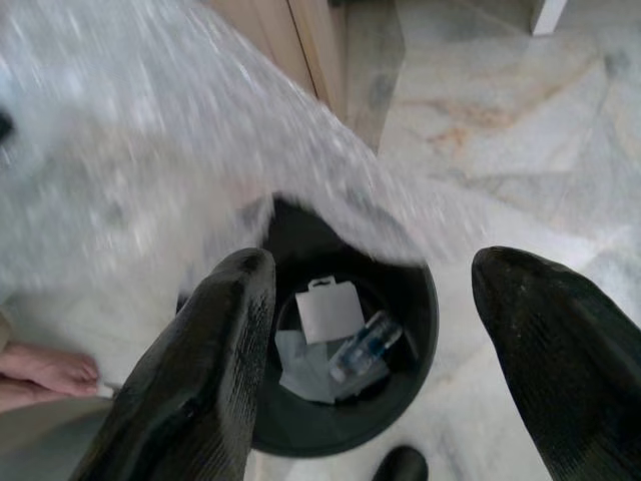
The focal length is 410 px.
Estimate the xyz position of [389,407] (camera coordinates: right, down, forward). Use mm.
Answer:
(70, 171, 419)

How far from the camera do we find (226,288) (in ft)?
0.234

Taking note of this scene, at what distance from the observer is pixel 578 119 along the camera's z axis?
747mm

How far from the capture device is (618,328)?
0.061 m

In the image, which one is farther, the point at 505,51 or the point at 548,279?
the point at 505,51

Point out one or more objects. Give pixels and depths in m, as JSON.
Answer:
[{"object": "bin", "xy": [400, 401], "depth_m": 0.411}, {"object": "white card", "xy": [322, 308], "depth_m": 0.682}]

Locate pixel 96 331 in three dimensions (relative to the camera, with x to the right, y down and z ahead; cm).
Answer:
(-46.0, 18.5, 83.2)

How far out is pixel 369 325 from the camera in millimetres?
652

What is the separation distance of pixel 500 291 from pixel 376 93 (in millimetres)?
835

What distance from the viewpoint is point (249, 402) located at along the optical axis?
7.7 cm

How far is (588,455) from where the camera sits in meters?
0.063

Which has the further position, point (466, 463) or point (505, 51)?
point (505, 51)

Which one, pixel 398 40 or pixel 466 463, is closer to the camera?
pixel 466 463

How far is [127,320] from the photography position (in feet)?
2.703

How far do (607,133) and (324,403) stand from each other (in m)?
0.682

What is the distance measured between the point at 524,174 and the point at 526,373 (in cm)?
74.1

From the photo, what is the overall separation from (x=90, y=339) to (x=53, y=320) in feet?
0.350

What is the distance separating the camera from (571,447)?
0.217ft
